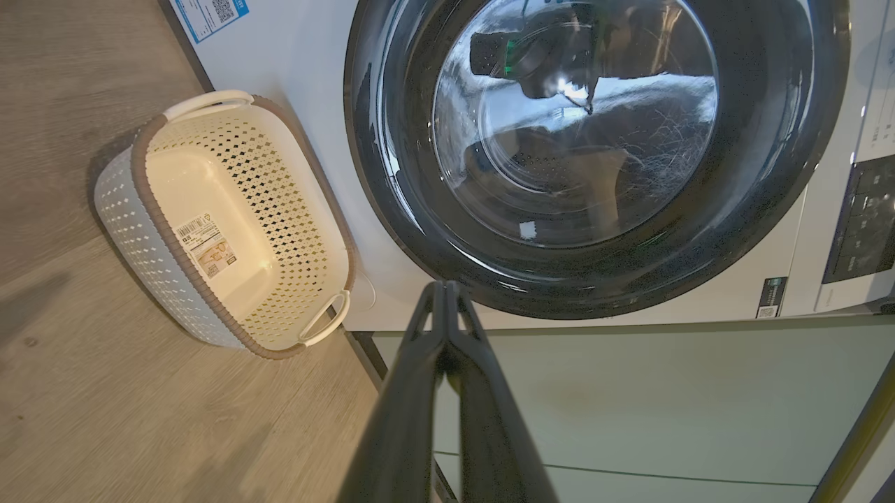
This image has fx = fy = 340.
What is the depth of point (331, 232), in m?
0.527
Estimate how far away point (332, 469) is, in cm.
63.0
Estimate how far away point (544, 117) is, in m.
0.393
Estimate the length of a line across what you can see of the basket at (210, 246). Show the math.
Actual span ~ 24.8 cm
Endpoints: (148, 289), (322, 172)
Span in the image = sqrt((322 - 148)**2 + (289 - 172)**2) = 210 px
